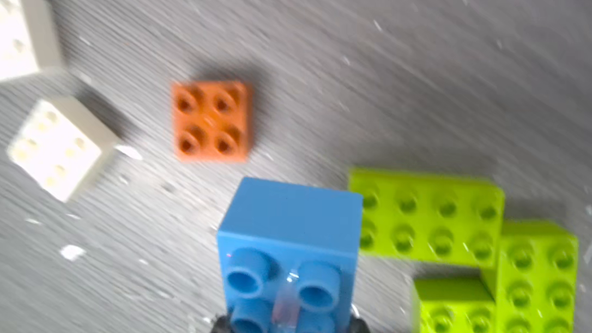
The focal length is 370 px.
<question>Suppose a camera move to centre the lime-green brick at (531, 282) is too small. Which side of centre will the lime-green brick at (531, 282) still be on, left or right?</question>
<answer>Right.</answer>
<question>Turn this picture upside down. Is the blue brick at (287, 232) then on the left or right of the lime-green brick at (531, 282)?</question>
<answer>Right.</answer>
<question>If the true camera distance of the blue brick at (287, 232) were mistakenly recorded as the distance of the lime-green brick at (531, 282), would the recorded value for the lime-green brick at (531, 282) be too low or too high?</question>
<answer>Too low.</answer>
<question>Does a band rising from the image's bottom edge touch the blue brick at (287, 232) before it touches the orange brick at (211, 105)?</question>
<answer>Yes.</answer>
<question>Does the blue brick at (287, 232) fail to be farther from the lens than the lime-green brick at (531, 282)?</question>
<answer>Yes.</answer>
